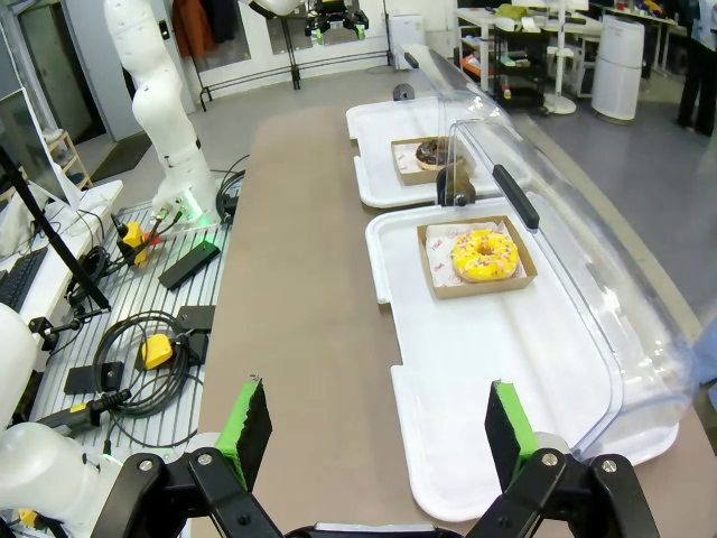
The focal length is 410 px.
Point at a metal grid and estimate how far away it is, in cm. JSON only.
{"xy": [132, 290], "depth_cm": 85.9}
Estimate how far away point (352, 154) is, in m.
0.852
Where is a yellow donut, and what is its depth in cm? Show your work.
Location: (484, 254)
Endpoints: (452, 256), (518, 256)
Size in the image = 518 - 452 = 66 px
Physical size ≈ 9.2 cm
Depth = focal length · physical size / size in the image = 410 · 9.2 / 66 = 57.2 cm
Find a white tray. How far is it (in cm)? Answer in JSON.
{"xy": [527, 339], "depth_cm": 46.3}
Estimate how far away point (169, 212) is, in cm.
95.5
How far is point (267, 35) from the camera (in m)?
3.379
